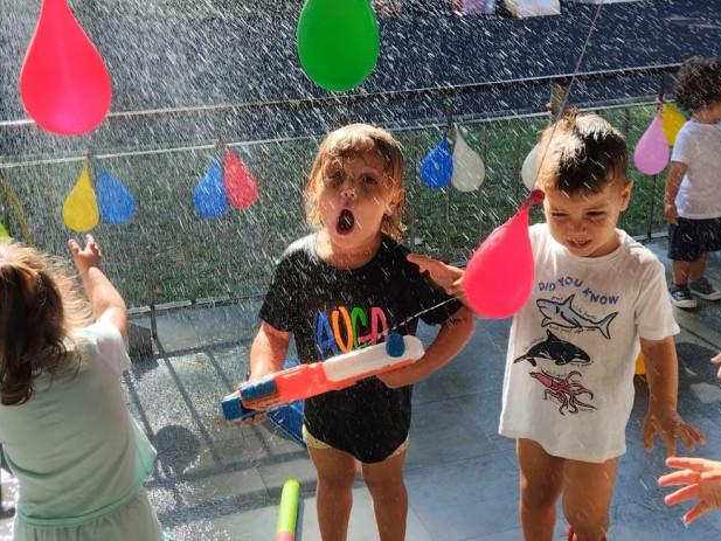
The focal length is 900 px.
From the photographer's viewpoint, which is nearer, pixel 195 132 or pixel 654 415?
pixel 654 415

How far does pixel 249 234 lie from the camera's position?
734 centimetres

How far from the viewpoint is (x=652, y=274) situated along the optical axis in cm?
266

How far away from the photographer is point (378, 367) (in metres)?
2.45

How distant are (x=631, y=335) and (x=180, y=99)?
11.9 m

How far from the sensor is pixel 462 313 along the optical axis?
8.83ft

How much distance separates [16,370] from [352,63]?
1.73 metres

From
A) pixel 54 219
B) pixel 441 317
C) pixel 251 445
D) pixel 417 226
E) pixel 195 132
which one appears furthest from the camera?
pixel 195 132

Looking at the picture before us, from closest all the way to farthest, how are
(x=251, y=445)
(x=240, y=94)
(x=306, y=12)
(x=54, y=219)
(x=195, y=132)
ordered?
(x=306, y=12)
(x=251, y=445)
(x=54, y=219)
(x=195, y=132)
(x=240, y=94)

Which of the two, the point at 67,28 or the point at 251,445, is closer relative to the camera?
the point at 67,28

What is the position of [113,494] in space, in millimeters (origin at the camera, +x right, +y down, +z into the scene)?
(-688, 626, 2497)

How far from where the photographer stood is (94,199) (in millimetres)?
4577

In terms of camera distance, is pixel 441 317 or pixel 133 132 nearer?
pixel 441 317

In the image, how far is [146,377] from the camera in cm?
485

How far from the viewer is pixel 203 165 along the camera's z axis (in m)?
8.96

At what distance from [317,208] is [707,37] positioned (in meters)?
18.9

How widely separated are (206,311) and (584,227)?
343 cm

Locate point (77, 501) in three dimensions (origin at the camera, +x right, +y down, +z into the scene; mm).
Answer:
(-773, 633, 2446)

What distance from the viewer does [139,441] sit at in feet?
8.72

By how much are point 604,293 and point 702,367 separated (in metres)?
2.45

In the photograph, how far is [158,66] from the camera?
17.3 meters

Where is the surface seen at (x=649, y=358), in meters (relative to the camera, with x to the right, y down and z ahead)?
(0.88, 0.27, 2.73)

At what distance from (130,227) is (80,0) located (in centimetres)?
1454
